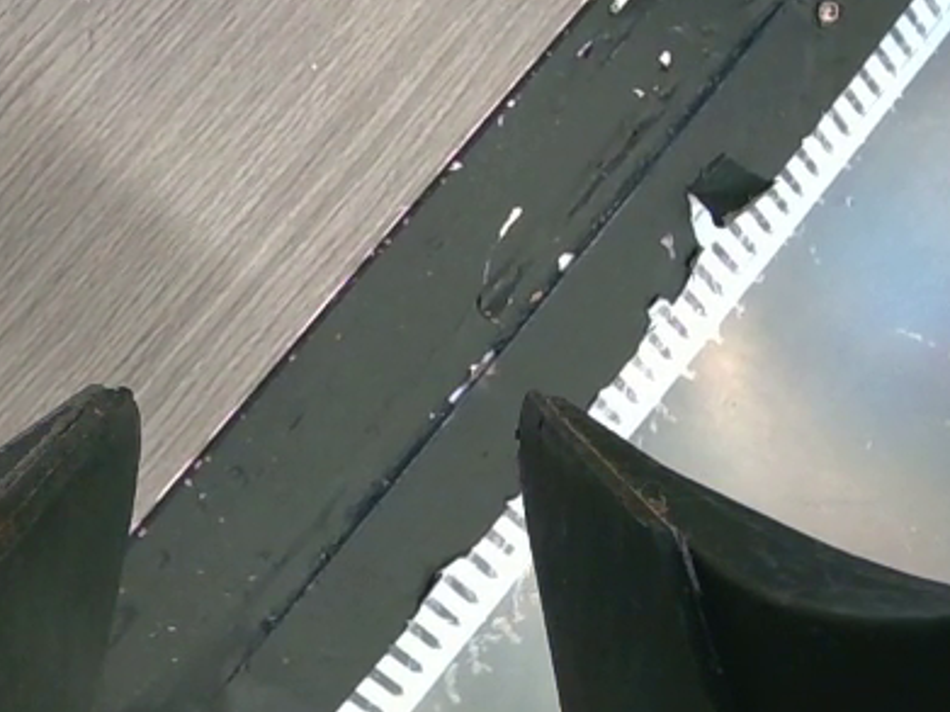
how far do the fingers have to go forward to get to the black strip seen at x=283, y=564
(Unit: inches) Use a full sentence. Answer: In the gripper's forward direction, the gap from the tips to the black strip measures 2.3 inches.
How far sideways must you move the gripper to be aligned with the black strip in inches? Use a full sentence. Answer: I need to move sideways to line up with the black strip, and the move is 0.7 inches left.
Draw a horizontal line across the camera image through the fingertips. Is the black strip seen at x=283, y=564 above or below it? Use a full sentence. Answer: The black strip seen at x=283, y=564 appears below the fingertips in the camera image.
